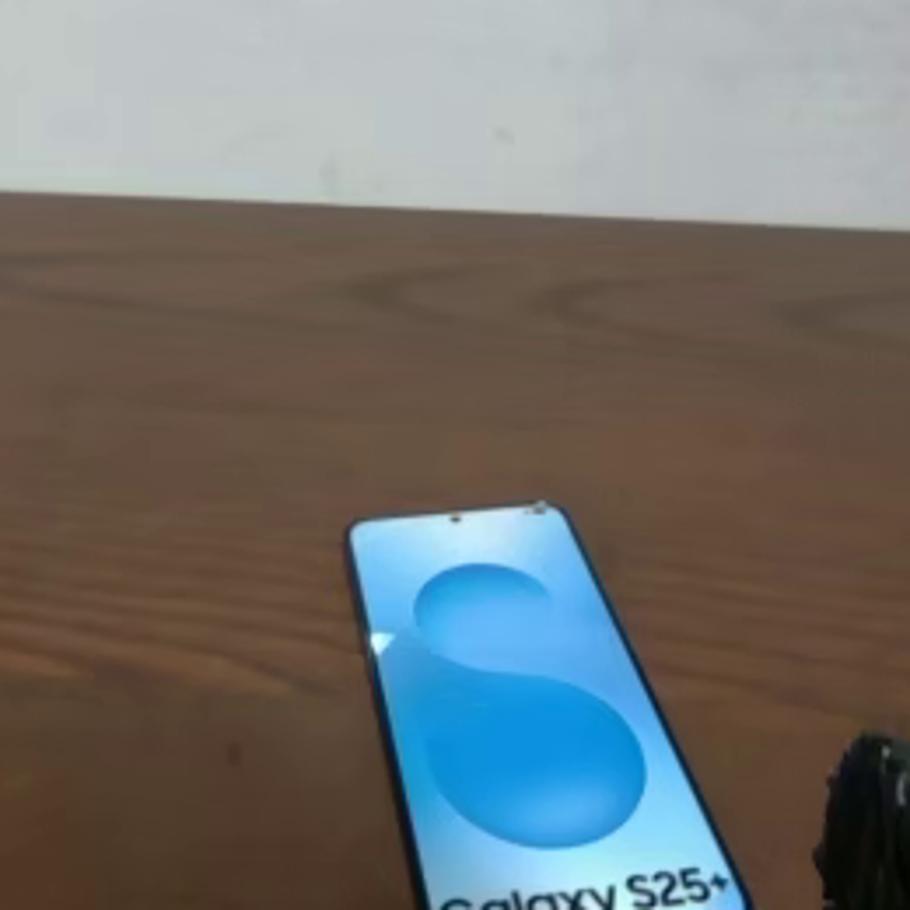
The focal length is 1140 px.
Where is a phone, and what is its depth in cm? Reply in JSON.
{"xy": [579, 880], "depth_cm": 26.1}
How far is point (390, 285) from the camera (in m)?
0.53
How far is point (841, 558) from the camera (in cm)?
37.0
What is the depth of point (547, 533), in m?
0.37
